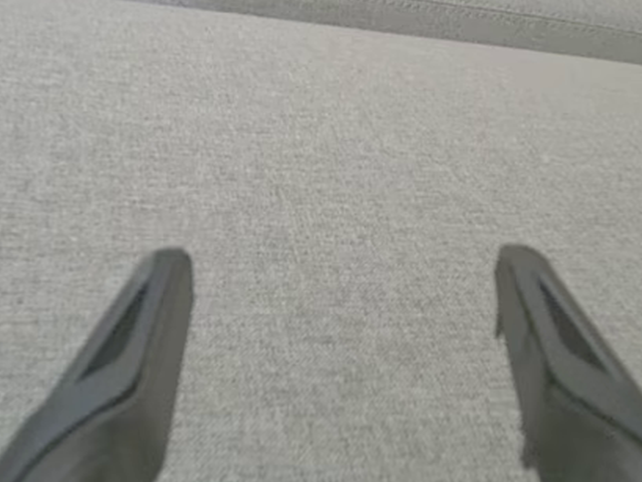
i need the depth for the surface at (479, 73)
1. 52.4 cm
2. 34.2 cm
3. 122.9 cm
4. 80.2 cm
2. 34.2 cm
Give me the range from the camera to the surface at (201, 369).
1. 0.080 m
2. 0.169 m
2. 0.169 m
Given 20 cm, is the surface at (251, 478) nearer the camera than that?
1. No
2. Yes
2. Yes
